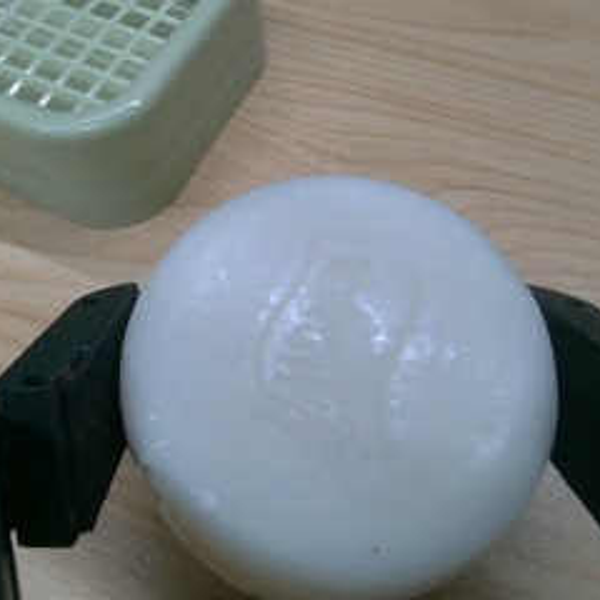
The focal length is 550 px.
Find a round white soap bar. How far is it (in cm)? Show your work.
Location: (341, 371)
Endpoints: (123, 388), (553, 388)
Apparent span = 553 - 123 = 430 px
True span: about 6.0 cm
Depth = focal length * true span / apparent span = 550 * 6.0 / 430 = 7.7 cm
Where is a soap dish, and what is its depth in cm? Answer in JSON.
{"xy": [68, 96], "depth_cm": 14.0}
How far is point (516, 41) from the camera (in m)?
0.171
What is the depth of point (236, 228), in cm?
8.2
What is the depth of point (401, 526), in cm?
6.5
